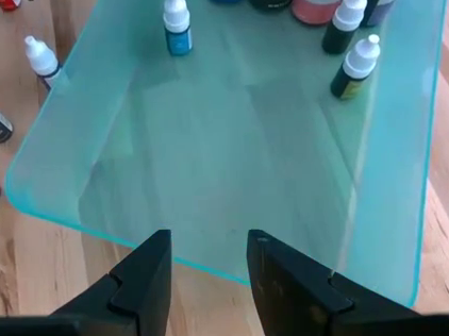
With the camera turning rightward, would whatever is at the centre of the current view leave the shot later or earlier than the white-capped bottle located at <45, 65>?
later
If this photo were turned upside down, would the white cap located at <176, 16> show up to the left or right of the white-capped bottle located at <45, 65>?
left
